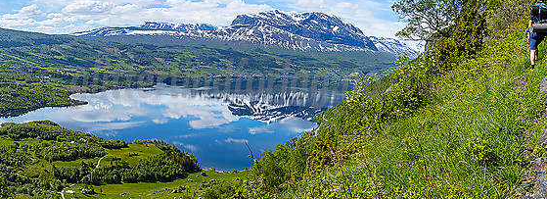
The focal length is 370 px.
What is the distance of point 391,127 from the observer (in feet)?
45.6

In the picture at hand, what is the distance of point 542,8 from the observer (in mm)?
11606

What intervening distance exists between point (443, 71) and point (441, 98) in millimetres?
5819

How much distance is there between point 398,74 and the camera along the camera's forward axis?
18822 millimetres

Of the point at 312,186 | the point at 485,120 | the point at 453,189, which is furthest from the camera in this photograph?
the point at 485,120

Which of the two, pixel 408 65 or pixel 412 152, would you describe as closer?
pixel 412 152

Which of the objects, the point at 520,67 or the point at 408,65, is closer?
the point at 520,67

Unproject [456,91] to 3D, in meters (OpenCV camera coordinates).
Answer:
(6.48, -0.31, 14.43)

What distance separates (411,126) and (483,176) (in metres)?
5.58

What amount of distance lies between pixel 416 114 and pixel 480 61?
17.6 feet

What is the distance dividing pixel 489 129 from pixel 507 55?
9.53 meters

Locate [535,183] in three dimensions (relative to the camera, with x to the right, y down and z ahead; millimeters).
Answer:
(4077, 1310, 6551)

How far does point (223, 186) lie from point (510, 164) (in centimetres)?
3450

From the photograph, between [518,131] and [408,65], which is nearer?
[518,131]

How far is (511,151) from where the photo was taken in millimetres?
7328

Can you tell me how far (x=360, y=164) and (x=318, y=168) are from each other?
1615mm

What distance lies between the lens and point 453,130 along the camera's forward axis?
9.09 m

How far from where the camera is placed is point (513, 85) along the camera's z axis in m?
10.9

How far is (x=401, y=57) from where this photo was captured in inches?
817

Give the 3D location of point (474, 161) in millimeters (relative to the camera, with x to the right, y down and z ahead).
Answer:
(3567, 1098, 7342)

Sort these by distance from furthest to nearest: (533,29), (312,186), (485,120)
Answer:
(533,29)
(485,120)
(312,186)

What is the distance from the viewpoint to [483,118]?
27.8 feet

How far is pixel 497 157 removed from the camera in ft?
24.1
